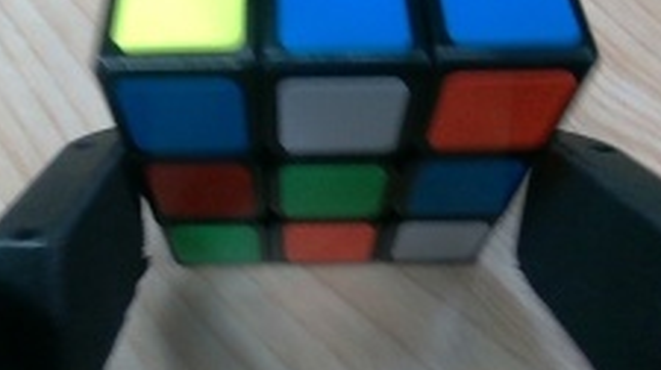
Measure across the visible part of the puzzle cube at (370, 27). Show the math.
True span ≈ 4.6 cm
Opposite edges: (107, 27), (586, 27)
Span in the image = 586 − 107 = 479 px
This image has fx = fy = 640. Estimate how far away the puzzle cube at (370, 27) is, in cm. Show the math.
Distance = focal length × true span / span in the image = 640 × 4.6 / 479 = 6.1 cm
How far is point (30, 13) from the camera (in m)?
0.15
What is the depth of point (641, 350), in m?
0.07
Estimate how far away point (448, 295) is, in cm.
11.1
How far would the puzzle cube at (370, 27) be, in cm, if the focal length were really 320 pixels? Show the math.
Distance = focal length × true span / span in the image = 320 × 4.6 / 479 = 3.1 cm
